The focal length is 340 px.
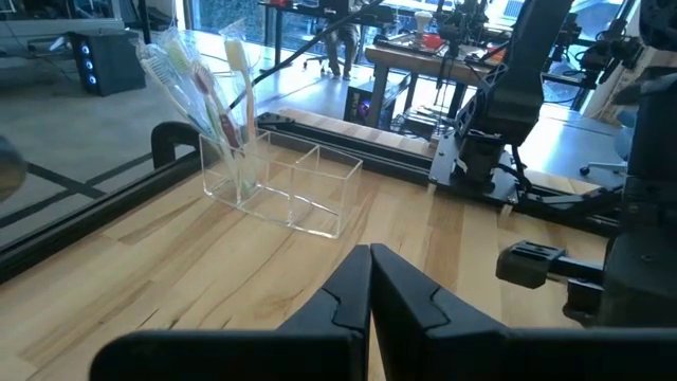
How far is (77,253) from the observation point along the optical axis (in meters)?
0.318

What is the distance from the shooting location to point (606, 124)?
382.2cm

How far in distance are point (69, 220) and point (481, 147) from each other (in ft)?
1.616

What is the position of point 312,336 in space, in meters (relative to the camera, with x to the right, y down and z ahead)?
(-0.003, 0.015, 0.035)

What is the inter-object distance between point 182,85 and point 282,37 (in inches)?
168.92

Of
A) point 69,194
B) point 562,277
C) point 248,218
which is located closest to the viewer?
point 562,277

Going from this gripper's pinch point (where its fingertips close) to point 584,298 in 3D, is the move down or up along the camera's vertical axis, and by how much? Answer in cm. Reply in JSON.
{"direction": "down", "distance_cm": 4.8}

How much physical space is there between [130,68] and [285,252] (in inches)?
135.56

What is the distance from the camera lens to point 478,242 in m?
0.414

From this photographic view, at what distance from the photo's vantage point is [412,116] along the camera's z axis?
267.0cm

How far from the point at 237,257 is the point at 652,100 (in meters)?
0.336

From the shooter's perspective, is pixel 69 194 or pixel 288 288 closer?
pixel 288 288

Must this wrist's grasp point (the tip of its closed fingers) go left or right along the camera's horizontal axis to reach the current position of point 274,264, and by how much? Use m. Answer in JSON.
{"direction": "left", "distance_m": 0.076}

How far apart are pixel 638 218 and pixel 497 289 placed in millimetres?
180

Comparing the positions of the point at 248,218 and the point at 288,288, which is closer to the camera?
the point at 288,288

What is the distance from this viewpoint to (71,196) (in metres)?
1.704

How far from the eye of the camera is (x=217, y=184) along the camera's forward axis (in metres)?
0.426

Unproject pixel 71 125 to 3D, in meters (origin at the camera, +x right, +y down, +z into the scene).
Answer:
(-1.896, -0.480, 2.384)

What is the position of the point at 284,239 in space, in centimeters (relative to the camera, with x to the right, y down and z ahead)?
(-6.2, 5.0, 37.4)

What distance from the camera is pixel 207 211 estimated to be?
400 mm

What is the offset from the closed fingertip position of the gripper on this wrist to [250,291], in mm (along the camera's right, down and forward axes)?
(-92, 69, 198)

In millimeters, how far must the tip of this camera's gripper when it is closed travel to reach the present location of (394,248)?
284

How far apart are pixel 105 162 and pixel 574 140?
158.42 inches

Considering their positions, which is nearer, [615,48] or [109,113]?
[615,48]

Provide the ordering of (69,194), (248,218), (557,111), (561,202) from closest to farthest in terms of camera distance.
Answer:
1. (248,218)
2. (561,202)
3. (69,194)
4. (557,111)

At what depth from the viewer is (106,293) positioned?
284 mm

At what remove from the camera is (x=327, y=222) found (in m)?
0.410
